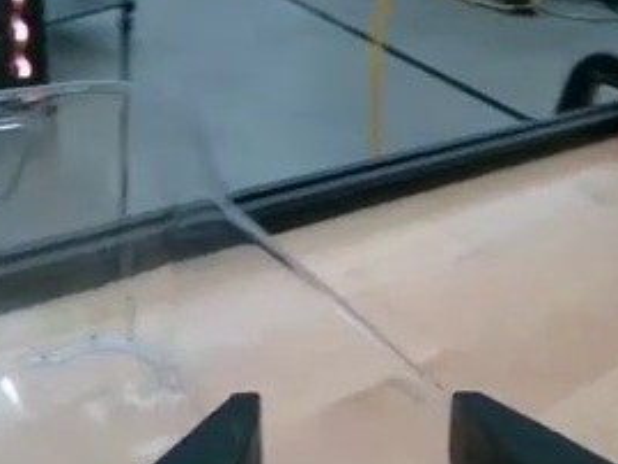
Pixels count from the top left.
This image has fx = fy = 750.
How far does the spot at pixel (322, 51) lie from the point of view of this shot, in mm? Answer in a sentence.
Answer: From the viewpoint of this photo, the spot at pixel (322, 51) is 3273 mm away.
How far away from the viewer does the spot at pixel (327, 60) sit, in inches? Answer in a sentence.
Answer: The distance between the lens and the spot at pixel (327, 60) is 125.8 in.
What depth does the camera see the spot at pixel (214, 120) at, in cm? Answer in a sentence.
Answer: The spot at pixel (214, 120) has a depth from the camera of 254.0 cm.
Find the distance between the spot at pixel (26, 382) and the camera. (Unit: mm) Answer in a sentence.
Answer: In camera coordinates, the spot at pixel (26, 382) has a depth of 279 mm.
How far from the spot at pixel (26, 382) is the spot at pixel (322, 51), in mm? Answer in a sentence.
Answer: The direct distance between the spot at pixel (322, 51) and the spot at pixel (26, 382) works out to 3110 mm.
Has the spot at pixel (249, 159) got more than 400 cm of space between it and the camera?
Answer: no
